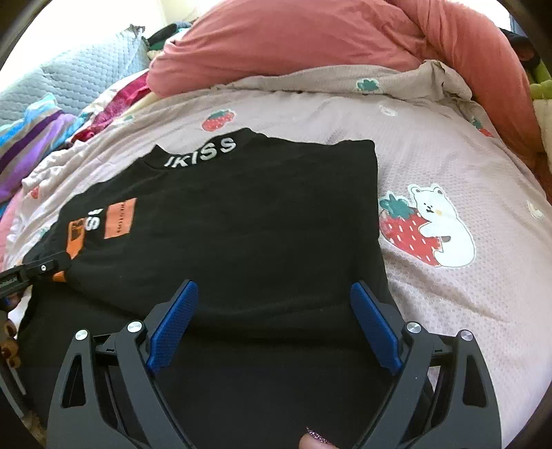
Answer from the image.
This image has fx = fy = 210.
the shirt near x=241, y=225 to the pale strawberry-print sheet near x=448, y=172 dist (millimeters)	225
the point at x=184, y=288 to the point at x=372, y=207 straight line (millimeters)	135
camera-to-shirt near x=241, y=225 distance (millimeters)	159
